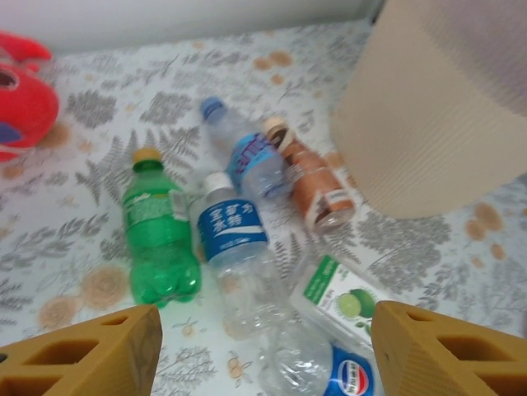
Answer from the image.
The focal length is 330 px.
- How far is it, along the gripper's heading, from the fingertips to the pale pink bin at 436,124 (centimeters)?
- 23.3 cm
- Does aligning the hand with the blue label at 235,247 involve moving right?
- Nope
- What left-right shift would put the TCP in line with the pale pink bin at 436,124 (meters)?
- Right 0.160 m
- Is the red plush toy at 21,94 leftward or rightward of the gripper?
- Left
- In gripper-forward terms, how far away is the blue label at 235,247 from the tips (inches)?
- 6.8 in
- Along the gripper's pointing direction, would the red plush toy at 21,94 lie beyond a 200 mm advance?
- Yep
